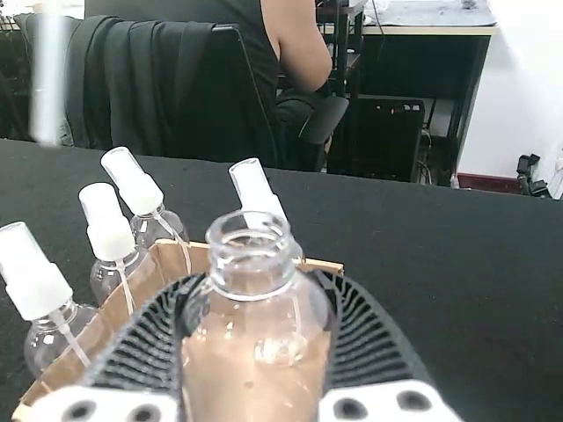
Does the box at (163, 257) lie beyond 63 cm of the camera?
no

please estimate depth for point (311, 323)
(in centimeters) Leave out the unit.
10.6

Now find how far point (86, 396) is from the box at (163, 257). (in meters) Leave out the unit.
0.200

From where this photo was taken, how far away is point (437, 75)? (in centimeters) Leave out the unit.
148.7

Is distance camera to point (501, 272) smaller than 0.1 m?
no

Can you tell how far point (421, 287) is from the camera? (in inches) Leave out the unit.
12.3

